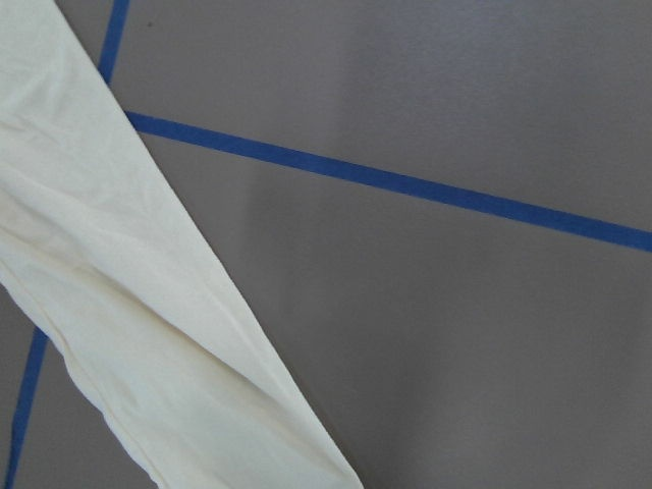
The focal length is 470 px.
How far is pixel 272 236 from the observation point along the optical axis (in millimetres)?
264

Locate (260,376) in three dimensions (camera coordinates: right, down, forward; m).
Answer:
(-0.037, 0.074, 0.262)

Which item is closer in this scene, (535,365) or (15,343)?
(535,365)

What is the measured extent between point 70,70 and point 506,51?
0.249 meters

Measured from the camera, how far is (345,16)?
0.261 meters

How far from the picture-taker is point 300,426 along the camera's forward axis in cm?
25.9

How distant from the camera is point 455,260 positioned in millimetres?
253

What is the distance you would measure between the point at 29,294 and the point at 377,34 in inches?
9.92

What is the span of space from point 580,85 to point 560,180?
0.168 ft

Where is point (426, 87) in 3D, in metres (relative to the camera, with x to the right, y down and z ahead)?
(0.054, -0.085, 0.255)

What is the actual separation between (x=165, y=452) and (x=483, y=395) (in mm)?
180

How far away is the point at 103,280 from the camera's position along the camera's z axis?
0.275 m

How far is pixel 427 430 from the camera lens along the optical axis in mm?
255

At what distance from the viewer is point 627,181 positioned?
0.800ft

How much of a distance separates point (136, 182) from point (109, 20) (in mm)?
97

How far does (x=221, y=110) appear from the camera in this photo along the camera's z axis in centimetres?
26.8

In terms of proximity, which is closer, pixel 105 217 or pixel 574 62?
pixel 574 62

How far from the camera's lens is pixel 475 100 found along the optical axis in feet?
0.828

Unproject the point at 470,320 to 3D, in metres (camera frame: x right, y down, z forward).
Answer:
(0.077, 0.042, 0.253)

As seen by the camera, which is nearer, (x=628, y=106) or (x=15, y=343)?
(x=628, y=106)

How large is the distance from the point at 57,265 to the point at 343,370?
0.587 ft
